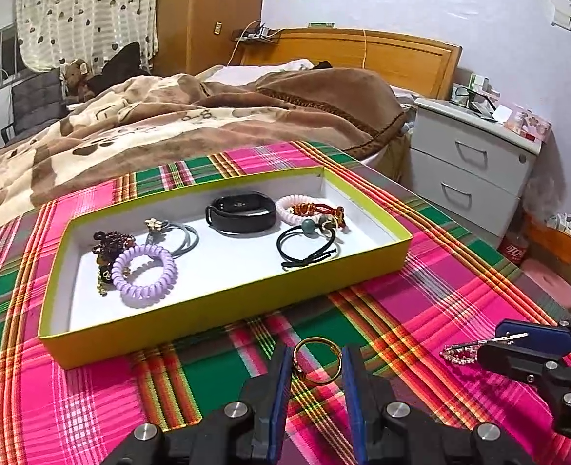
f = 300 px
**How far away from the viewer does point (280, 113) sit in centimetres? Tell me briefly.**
Close to 92.0 centimeters.

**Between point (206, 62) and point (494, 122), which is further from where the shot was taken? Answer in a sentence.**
That's point (206, 62).

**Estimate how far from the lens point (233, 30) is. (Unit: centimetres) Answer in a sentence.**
I'd say 173.9 centimeters.

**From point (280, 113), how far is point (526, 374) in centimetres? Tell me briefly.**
roughly 94.6 centimeters

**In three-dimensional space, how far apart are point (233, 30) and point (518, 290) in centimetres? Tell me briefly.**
approx 220.5 centimeters

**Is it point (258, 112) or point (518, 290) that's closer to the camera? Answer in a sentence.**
It's point (518, 290).

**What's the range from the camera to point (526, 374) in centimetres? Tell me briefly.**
Close to 10.3 centimeters.

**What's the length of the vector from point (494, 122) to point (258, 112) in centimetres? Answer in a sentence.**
I'd say 75.9 centimeters.

